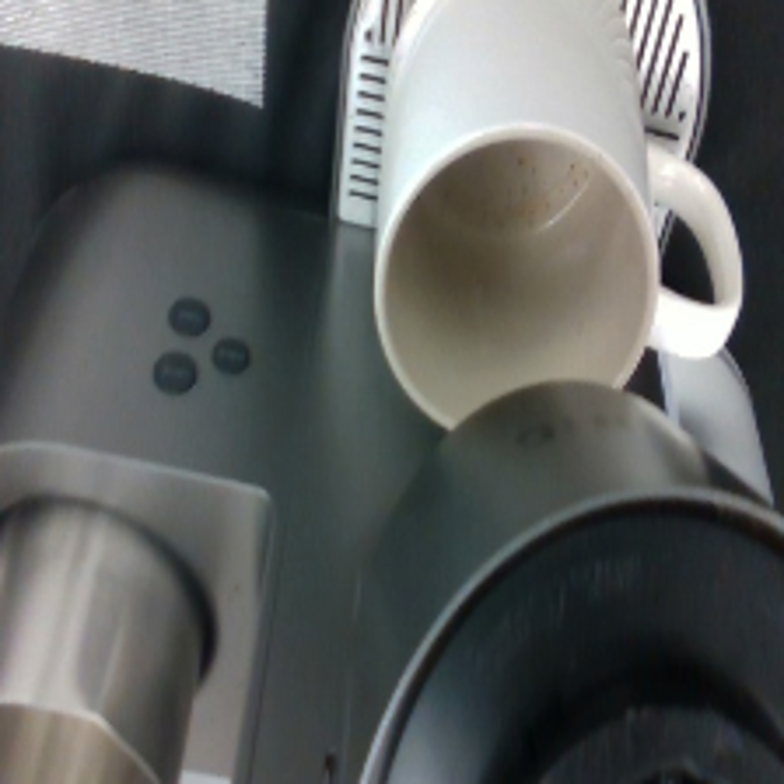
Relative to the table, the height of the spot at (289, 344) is 3 in.
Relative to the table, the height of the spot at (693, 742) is 10 in.
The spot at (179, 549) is 5 in above the table.
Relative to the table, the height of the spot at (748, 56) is 0 in.
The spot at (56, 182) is 0 in above the table.
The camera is 14 in above the table.
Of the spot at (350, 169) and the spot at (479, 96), the spot at (350, 169) is lower.
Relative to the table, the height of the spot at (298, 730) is 8 in.
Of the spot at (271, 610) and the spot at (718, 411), the spot at (271, 610) is higher.
